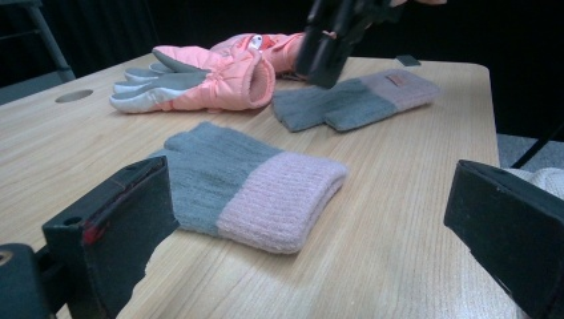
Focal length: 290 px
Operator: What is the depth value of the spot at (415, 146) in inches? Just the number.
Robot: 9.2
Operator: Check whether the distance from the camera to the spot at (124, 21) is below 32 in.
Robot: no
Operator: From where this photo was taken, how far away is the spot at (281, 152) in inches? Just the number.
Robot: 9.1
